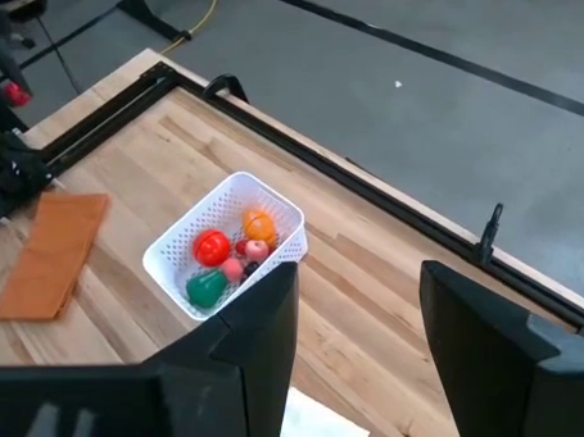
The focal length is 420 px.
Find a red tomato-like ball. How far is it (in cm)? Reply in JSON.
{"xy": [212, 245], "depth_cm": 59.9}
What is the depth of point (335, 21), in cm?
245.0
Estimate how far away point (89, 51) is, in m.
2.622
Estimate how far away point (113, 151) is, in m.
0.808
